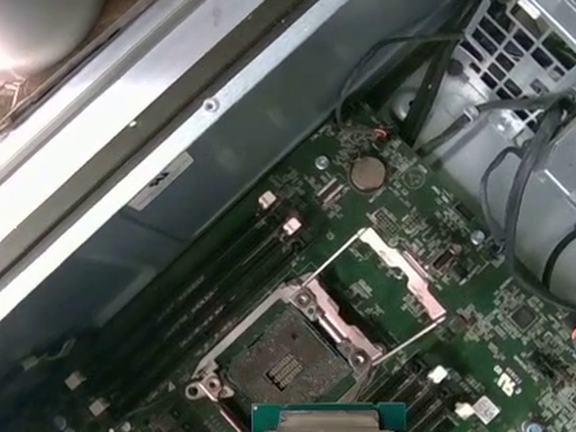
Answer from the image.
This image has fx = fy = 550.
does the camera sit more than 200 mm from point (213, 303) yes
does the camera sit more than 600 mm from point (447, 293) no
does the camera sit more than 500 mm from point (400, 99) no
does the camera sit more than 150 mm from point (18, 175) yes
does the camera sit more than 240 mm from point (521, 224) yes
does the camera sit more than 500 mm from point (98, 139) no
